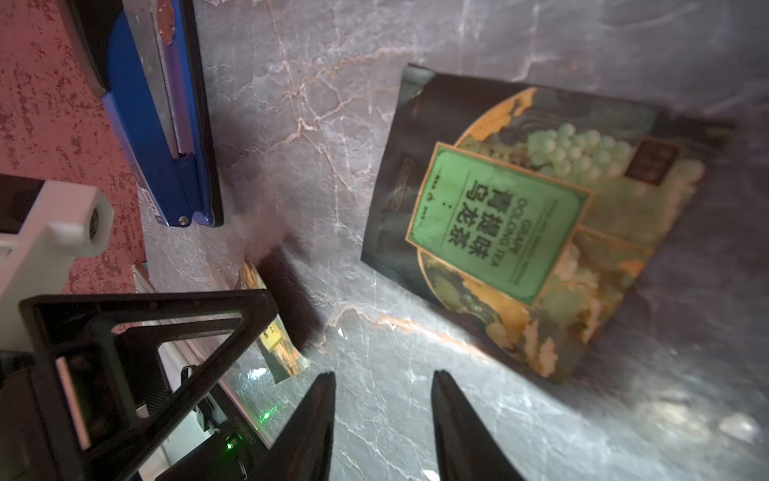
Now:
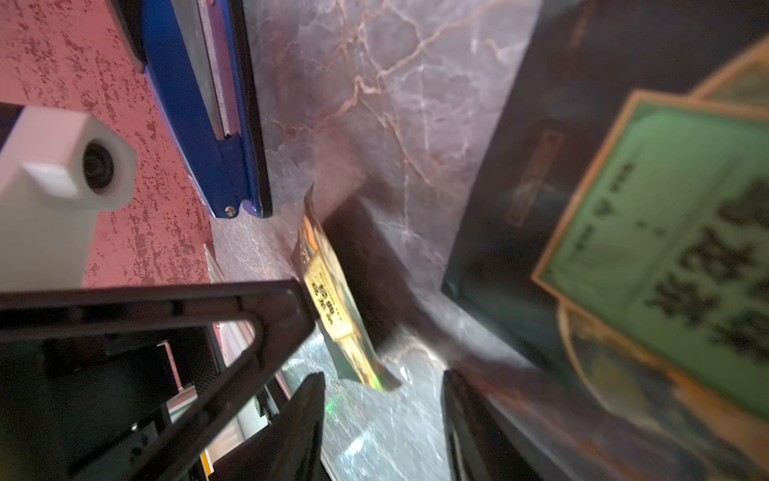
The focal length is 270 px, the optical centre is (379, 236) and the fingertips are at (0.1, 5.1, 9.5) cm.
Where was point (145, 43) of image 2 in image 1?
[109, 73]
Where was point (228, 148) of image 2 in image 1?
[183, 165]
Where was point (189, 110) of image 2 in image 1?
[147, 131]
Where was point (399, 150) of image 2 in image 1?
[331, 169]
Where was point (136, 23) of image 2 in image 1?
[102, 54]
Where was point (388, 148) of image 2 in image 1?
[323, 167]
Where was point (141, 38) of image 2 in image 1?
[106, 68]
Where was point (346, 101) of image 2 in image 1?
[292, 133]
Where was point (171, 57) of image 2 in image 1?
[132, 85]
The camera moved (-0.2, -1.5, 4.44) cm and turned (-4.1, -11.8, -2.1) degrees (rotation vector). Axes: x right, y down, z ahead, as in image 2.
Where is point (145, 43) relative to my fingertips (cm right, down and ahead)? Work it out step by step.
Same point in image 1: (109, 73)
Lens distortion: small
Without the rotation = (109, 73) rotated by (4.1, 11.8, 2.1) degrees = (199, 66)
Disparity in x = 199 - 145 = 54 px
Pixels from centre = 199 - 379 = -180 px
Depth = (focal length * move right - pixels from centre * move ahead) / disparity = (270 * (-0.2) - (-180) * 4.44) / 54 = (-54 - (-799.2)) / 54 = 745.2 / 54 = 13.8 cm
Right of the camera ~ -12.0 cm
Down from the camera ~ -9.2 cm
From the fingertips = (right, down, depth) - fingertips = (-12.0, -9.2, 13.8) - (0.1, 5.1, 9.5) = (-12.1, -14.3, 4.3) cm
Would closing now pinch that exact spot? no
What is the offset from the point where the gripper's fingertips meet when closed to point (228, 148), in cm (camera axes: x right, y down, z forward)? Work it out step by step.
Same point in image 1: (183, 165)
Lens distortion: small
Without the rotation = (183, 165) rotated by (4.1, 11.8, 2.1) degrees = (257, 148)
Disparity in x = 257 - 228 = 29 px
Pixels from centre = 257 - 379 = -122 px
Depth = (focal length * move right - pixels from centre * move ahead) / disparity = (270 * (-0.2) - (-122) * 4.44) / 29 = (-54 - (-541.68)) / 29 = 487.68 / 29 = 16.8 cm
Right of the camera ~ -9.4 cm
Down from the camera ~ -5.1 cm
From the fingertips = (right, down, depth) - fingertips = (-9.4, -5.1, 16.8) - (0.1, 5.1, 9.5) = (-9.5, -10.2, 7.3) cm
Would closing now pinch that exact spot? no
